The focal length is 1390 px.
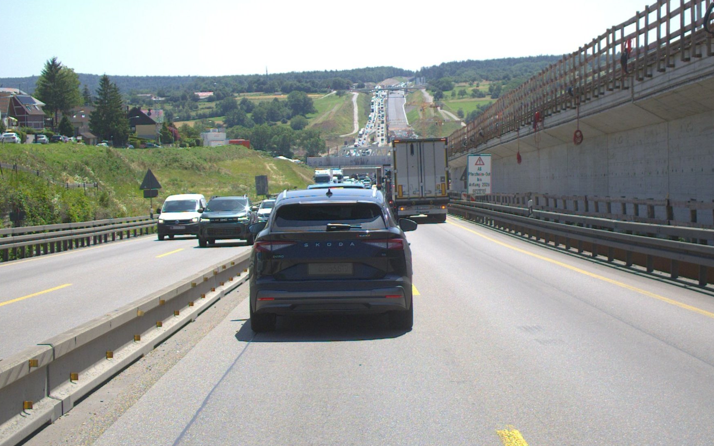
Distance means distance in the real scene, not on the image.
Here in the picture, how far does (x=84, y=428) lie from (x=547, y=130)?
54733mm

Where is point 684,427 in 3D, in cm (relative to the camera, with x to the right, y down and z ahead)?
(215, 134, 915)

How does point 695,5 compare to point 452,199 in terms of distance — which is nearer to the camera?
point 695,5

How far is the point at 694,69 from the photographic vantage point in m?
33.2

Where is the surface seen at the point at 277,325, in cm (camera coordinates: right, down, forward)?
(-83, 107, 1465)

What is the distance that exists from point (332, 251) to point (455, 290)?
801 centimetres

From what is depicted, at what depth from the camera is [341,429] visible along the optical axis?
29.7 feet

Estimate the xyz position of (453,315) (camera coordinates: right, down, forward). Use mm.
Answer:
(1219, 1168, 17705)

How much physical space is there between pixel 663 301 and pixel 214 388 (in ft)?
32.7

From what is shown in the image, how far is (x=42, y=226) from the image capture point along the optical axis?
42.8 meters

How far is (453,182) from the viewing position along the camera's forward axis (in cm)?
6517

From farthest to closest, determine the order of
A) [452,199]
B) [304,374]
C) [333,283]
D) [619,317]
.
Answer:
[452,199], [619,317], [333,283], [304,374]

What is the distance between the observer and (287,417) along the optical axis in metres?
9.78

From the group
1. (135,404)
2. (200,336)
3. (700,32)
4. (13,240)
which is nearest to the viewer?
(135,404)

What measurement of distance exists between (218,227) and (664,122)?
49.5 ft

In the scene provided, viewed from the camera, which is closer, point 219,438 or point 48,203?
point 219,438

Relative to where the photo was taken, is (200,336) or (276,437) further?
(200,336)

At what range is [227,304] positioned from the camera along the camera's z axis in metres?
20.4

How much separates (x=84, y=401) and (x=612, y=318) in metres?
8.46

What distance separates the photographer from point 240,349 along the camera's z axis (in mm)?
14053

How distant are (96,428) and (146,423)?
1.11 ft

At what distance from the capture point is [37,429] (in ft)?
28.7

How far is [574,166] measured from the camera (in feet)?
201
